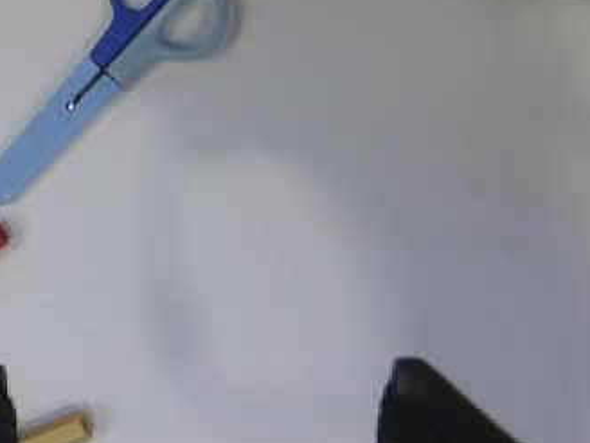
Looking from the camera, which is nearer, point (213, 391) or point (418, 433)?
point (418, 433)

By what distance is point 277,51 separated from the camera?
342 mm

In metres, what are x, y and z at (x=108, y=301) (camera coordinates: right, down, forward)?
(-0.072, 0.031, 0.339)

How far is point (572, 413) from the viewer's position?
331mm

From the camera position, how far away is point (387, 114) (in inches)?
13.37

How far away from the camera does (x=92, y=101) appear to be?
33.7 cm

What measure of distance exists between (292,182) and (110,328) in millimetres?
90

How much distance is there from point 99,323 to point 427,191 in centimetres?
13.5

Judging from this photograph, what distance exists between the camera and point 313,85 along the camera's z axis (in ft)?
1.12

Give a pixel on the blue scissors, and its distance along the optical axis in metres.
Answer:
(110,65), 0.336 metres

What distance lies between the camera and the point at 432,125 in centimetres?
33.9

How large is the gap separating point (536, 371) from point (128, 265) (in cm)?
15.6

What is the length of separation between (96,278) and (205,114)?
77mm

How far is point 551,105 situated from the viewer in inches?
13.31

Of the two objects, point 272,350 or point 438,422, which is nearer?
point 438,422

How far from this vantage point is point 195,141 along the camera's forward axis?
1.119ft

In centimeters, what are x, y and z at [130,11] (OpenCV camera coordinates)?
(-6.4, -8.2, 33.9)
